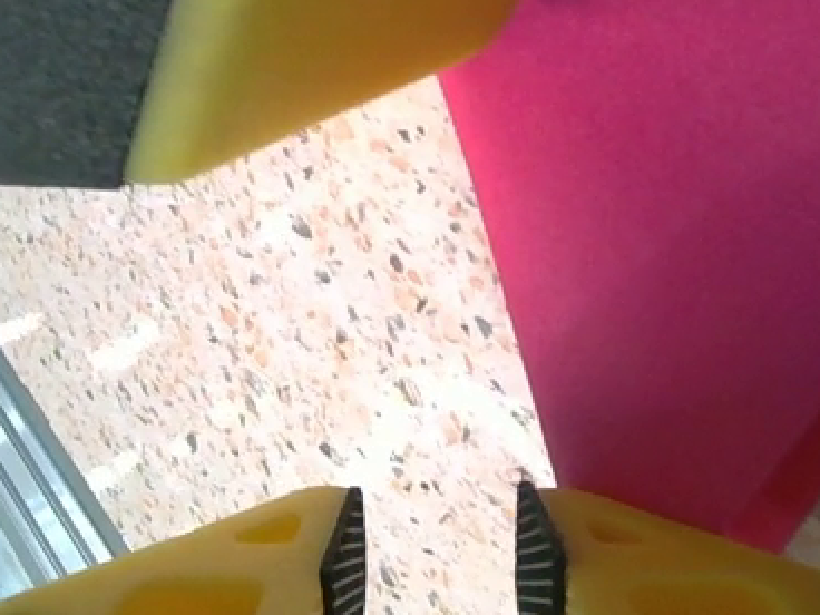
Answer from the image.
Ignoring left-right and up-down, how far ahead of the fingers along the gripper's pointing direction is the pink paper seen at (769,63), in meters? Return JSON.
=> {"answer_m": 0.007}
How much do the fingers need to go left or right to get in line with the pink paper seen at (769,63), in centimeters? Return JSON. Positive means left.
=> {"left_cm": -2.9}
